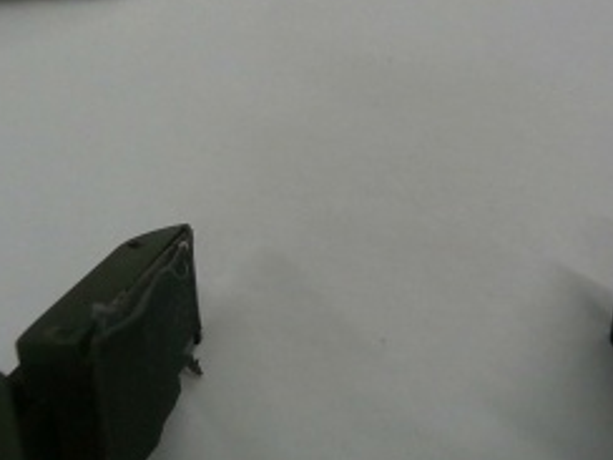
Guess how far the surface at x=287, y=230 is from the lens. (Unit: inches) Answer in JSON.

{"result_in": 4.6}

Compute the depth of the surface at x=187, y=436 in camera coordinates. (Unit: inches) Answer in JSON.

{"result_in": 3.9}

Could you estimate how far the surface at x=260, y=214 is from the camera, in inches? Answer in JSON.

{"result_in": 4.7}

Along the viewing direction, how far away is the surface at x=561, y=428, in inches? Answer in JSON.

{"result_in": 3.7}

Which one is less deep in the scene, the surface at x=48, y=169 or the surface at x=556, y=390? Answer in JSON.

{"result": "surface at x=556, y=390"}

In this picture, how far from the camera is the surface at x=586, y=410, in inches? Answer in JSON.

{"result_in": 3.7}

